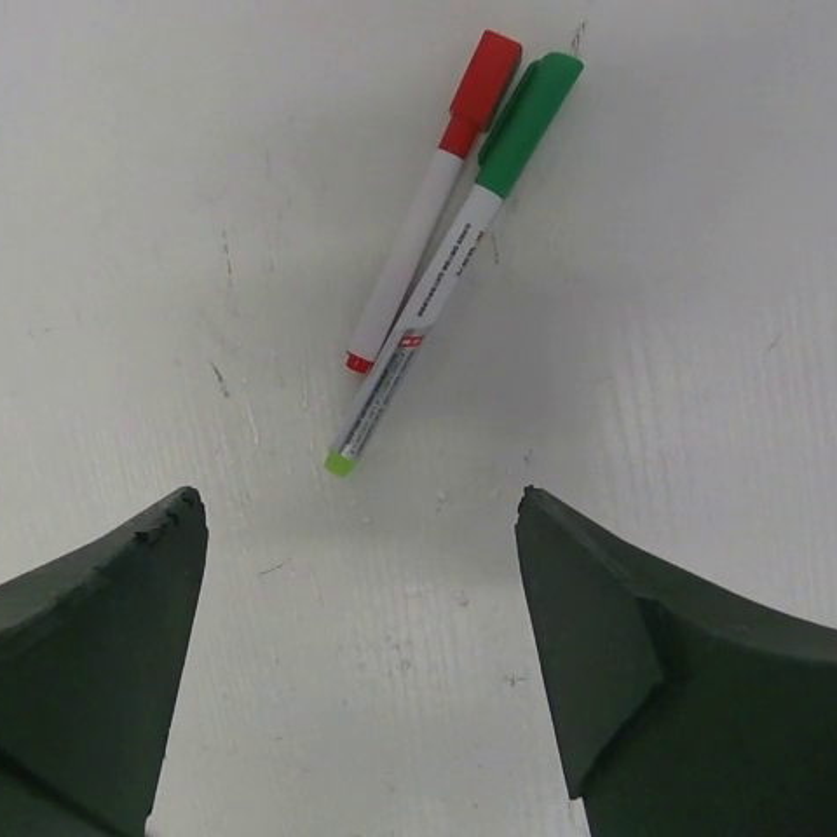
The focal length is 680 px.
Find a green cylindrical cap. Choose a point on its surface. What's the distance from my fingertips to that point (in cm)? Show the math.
Where the fingertips would meet: pixel (362, 504), depth: about 14.9 cm
Green cylindrical cap: pixel (546, 82), depth: about 19.0 cm
Forward = object depth - fingertip depth = 19.0 - 14.9 = 4.1 cm
Right of the fingertips: about 5.2 cm
Down from the fingertips: about -11.4 cm
Distance = sqrt(forward^2 + right^2 + down^2) = sqrt(4.1^2 + 5.2^2 + (-11.4)^2) = 13.2 cm
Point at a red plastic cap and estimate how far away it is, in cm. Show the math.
Position in the image: (496, 60)
Edge pixels: (460, 86), (498, 104)
Apparent span = sqrt((498 - 460)^2 + (104 - 86)^2) = 42 px
Actual span: about 1.2 cm
Depth = focal length * actual span / apparent span = 680 * 1.2 / 42 = 19.4 cm
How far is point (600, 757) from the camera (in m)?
0.099
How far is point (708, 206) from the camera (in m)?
0.195
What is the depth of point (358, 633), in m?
0.238
